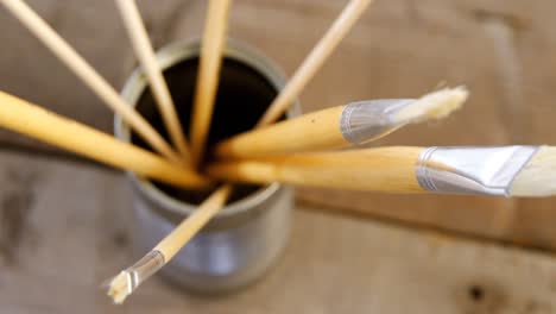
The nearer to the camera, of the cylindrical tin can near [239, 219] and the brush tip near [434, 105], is the brush tip.
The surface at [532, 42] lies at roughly 0.612 m from the camera.
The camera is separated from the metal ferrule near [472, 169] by 0.356 m.
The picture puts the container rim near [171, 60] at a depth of 0.503 m.
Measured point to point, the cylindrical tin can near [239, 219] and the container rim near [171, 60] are 0.080 m apart.
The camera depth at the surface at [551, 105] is 0.594 m.
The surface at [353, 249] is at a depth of 0.569 m.
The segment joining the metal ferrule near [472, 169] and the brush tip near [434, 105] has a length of 0.024 m.
